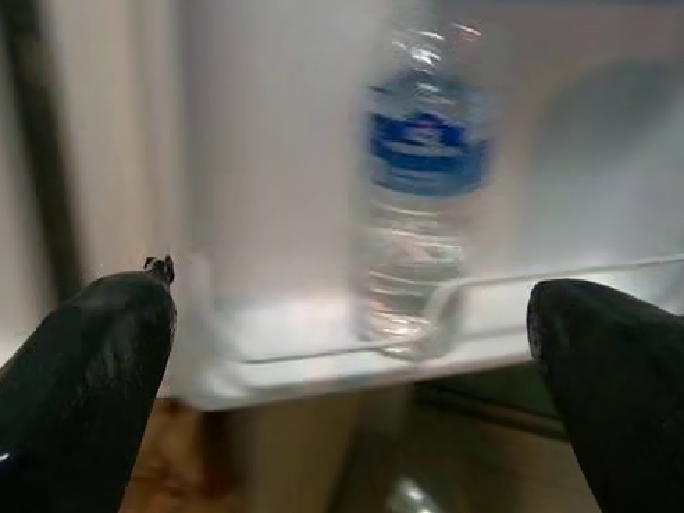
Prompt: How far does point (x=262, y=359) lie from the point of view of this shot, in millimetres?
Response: 281 millimetres

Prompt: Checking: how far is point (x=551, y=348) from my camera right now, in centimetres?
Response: 9.6 centimetres

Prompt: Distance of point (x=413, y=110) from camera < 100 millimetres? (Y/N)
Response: N

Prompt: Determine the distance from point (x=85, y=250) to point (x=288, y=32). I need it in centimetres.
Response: 14.5 centimetres

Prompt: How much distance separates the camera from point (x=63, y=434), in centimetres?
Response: 6.1 centimetres

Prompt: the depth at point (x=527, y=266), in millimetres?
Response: 338 millimetres

